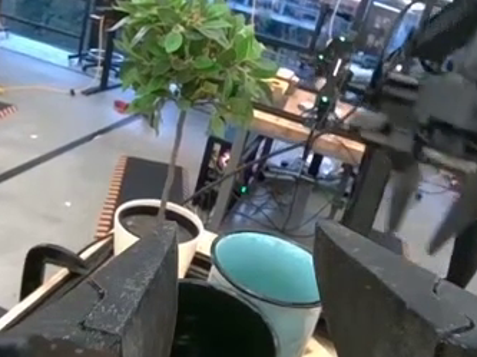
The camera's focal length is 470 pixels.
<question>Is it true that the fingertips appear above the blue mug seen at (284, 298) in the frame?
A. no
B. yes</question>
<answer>B.</answer>
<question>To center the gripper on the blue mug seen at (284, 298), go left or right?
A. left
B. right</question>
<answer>B.</answer>
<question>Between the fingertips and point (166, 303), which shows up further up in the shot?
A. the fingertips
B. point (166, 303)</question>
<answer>A.</answer>
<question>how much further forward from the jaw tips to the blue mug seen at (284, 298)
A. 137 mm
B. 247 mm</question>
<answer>B.</answer>
